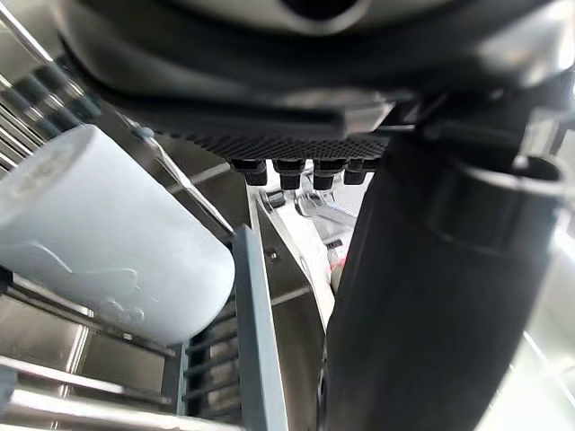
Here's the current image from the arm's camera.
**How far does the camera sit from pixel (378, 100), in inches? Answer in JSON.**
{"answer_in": 2.0}

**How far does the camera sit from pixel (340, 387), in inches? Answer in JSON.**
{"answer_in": 2.9}

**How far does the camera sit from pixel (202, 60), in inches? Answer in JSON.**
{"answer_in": 1.8}

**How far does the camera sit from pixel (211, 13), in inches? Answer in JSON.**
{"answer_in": 1.7}

